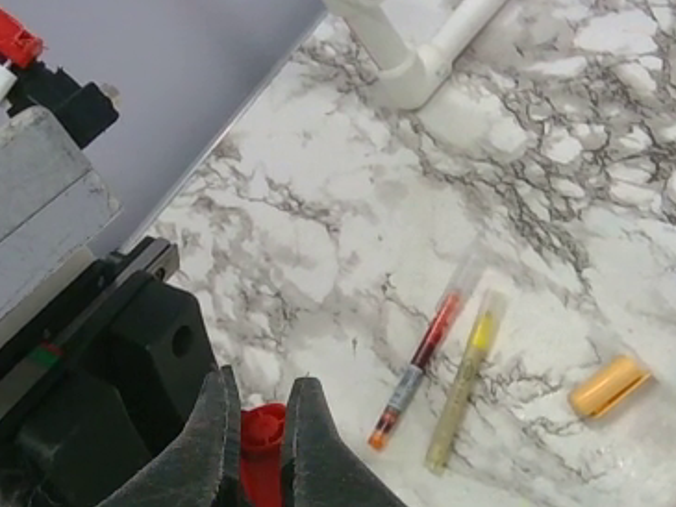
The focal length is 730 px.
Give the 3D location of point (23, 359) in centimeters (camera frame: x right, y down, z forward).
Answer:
(-6.9, 2.3, 15.5)

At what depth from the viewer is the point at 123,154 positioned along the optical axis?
27.00 inches

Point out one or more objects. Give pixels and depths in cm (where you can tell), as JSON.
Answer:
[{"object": "red pen cap", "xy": [263, 463]}, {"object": "yellow pen", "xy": [465, 370], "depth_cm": 44.6}, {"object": "orange cap", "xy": [610, 387], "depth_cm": 39.5}]

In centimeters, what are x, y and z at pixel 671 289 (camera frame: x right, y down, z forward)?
(19.2, 2.1, 42.5)

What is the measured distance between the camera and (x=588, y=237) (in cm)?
46.4

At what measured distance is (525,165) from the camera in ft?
1.677

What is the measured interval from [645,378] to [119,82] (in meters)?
0.495

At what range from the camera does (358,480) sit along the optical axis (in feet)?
0.296

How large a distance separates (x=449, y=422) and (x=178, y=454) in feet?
1.170

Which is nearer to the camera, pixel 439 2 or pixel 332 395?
pixel 332 395

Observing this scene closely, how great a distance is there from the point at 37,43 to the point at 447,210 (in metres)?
0.412

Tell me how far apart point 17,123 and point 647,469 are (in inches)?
14.55

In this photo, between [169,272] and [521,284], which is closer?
[169,272]

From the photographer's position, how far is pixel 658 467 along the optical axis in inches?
15.03

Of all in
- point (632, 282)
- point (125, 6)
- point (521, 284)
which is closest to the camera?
point (632, 282)

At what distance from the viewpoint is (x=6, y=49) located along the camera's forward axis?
130 millimetres

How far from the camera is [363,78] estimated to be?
0.630 m

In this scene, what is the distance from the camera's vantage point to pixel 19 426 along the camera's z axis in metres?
0.144
